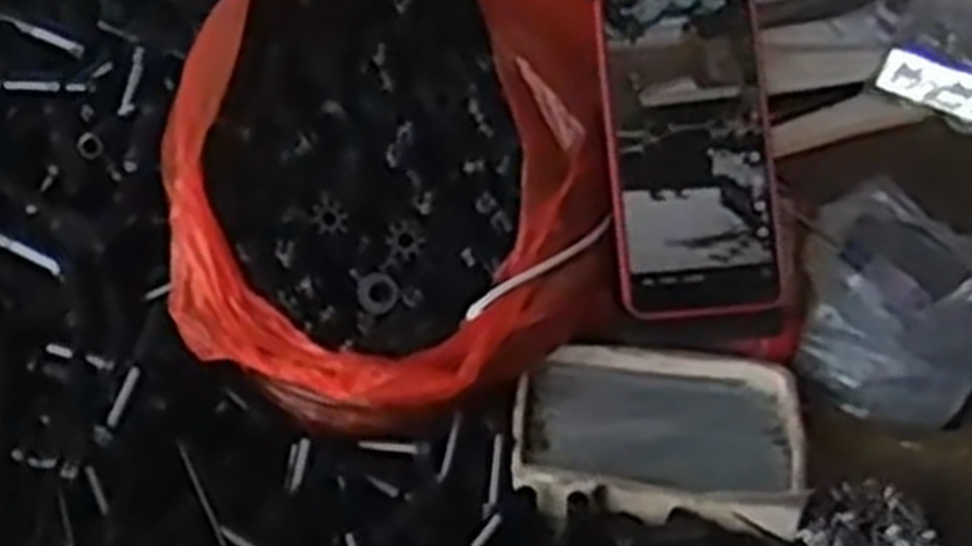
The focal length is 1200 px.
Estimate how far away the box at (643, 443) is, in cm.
56.2
